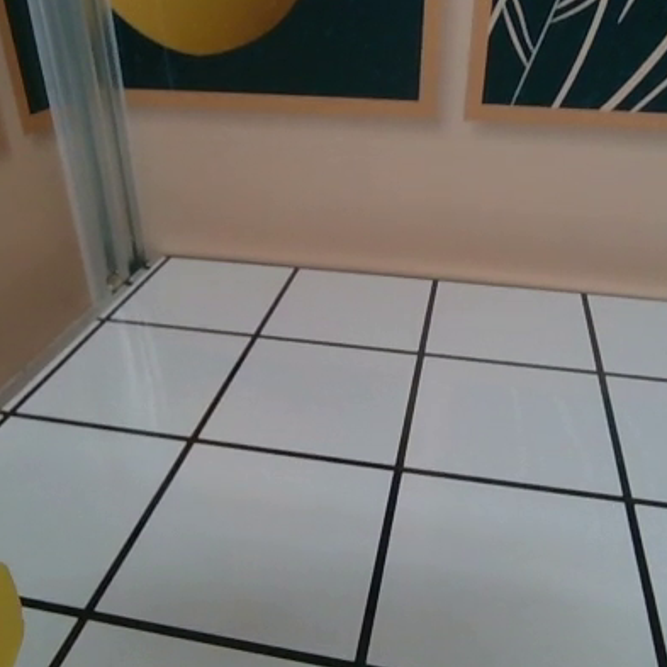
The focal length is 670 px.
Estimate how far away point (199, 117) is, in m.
0.484
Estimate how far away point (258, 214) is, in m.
0.511
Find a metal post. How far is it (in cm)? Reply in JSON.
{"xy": [92, 126], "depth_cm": 47.6}
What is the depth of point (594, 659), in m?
0.225
